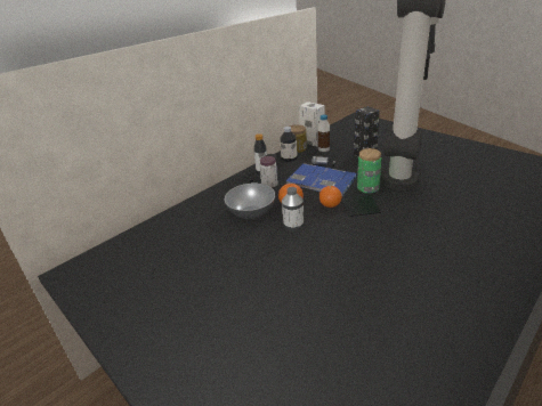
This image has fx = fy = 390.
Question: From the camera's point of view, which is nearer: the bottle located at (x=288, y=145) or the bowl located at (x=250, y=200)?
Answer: the bowl

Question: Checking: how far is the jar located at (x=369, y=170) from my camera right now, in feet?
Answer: 4.3 ft

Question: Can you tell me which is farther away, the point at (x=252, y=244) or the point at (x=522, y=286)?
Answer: the point at (x=252, y=244)

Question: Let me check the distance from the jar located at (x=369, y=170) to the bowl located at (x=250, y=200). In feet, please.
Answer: 1.4 ft

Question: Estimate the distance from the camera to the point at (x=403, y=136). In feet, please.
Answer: 4.2 ft

